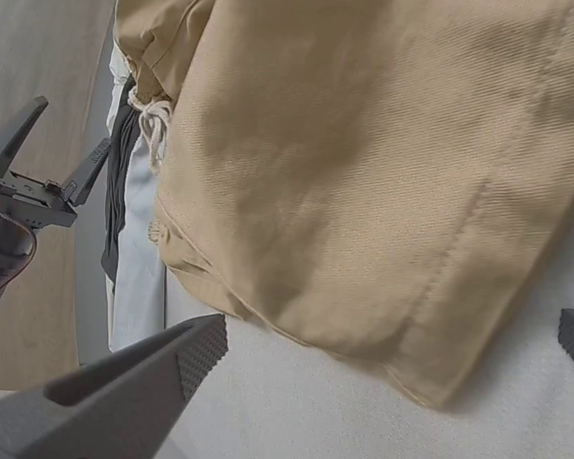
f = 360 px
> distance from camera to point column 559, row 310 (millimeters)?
It's 66 millimeters away.
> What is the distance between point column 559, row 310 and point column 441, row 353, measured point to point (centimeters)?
Best guess: 3.3 centimeters.
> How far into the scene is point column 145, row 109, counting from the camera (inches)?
About 13.6 inches from the camera.
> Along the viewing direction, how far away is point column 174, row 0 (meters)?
Somewhere near 0.210 meters.
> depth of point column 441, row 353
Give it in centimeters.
8.9 centimeters.
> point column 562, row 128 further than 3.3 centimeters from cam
yes
